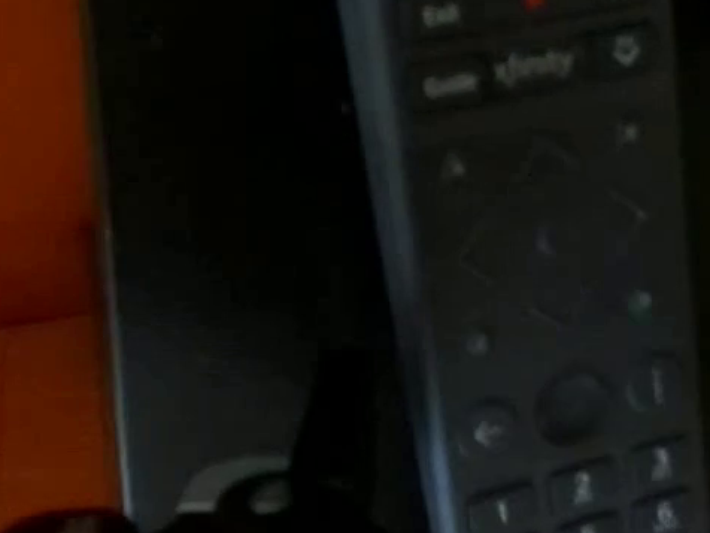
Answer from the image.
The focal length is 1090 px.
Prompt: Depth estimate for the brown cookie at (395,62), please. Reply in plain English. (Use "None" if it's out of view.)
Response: None

Prompt: Between pixel (515,321) and pixel (240,285), what's the distance? Reply in plain English.
Response: Around 4.2 centimeters.

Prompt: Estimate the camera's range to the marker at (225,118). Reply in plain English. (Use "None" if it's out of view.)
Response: None

Prompt: Find the remote. Give the pixel, then the depth in cm. (Use "None" if it's out of view.)
Response: (551,242), 15.3 centimeters

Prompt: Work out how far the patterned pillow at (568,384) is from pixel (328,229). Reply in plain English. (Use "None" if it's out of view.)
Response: None

